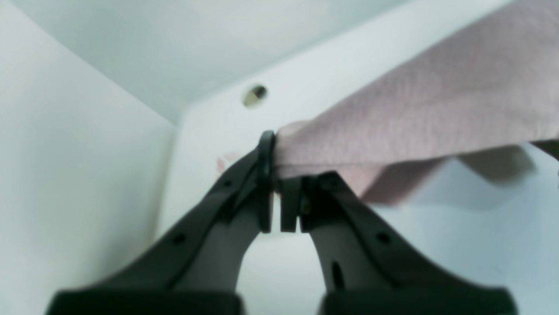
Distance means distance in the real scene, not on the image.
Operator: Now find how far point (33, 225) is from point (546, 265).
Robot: Somewhere around 0.728 m.
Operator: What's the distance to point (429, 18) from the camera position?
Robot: I'd say 0.408 m.
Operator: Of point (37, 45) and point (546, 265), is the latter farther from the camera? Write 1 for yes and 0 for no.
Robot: 0
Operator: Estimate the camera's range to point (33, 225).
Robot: 0.422 m from the camera.
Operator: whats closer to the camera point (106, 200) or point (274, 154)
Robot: It looks like point (274, 154) is nearer.
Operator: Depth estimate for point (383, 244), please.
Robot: Approximately 0.061 m.
